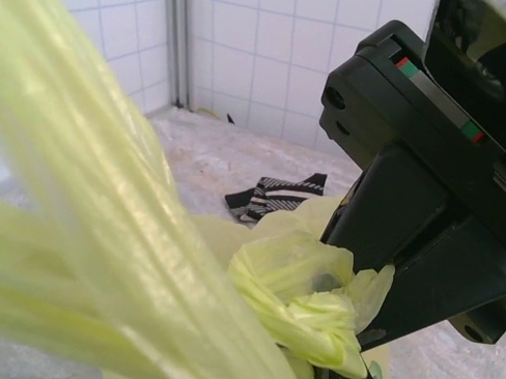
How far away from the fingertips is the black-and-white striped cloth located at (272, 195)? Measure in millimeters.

445 millimeters.

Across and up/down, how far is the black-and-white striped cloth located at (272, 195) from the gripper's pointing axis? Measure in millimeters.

Left by 49 millimeters / down by 191 millimeters.

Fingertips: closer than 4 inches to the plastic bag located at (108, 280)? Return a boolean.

True

